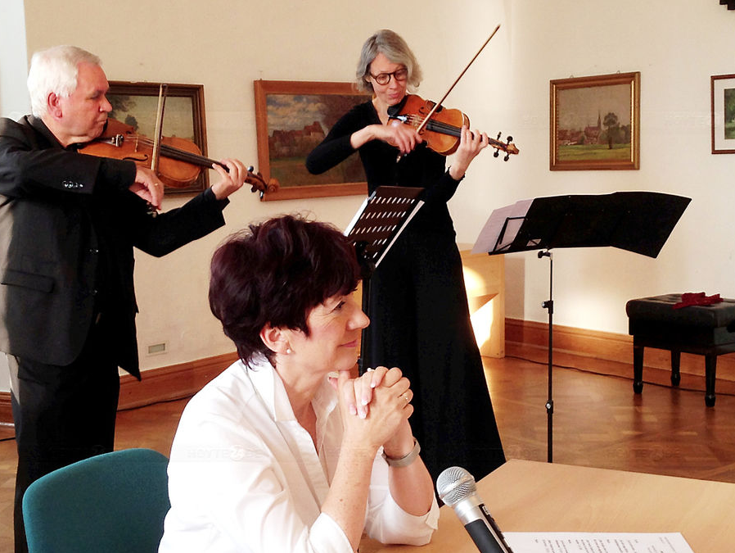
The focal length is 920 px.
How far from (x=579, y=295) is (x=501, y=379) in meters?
0.87

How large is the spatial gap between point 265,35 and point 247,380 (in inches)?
157

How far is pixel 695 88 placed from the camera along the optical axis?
5.28 m

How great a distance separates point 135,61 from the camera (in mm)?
4607

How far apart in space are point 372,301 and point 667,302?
101 inches

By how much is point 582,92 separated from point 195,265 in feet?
8.59

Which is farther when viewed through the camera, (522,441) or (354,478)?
(522,441)

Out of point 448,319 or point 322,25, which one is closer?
point 448,319

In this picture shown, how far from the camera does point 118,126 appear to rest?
8.91 feet

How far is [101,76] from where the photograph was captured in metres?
2.43

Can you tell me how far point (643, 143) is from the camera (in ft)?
18.2

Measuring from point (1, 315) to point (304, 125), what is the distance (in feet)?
10.5

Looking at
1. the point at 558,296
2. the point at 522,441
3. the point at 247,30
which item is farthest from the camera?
the point at 558,296

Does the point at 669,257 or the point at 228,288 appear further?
the point at 669,257

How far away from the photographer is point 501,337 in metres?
6.07

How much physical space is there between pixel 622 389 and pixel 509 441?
125 cm

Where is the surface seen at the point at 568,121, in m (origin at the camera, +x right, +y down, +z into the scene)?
(1.27, -0.98, 5.86)

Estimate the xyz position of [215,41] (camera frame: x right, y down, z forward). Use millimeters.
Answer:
(-815, -1261, 4938)

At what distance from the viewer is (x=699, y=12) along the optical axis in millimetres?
5225

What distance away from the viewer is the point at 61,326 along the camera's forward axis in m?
2.36

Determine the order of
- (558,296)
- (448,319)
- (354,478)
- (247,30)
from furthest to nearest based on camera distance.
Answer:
(558,296)
(247,30)
(448,319)
(354,478)

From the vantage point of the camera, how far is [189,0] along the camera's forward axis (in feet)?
15.7

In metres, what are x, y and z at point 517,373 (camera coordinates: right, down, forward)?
(0.91, 0.59, 5.61)
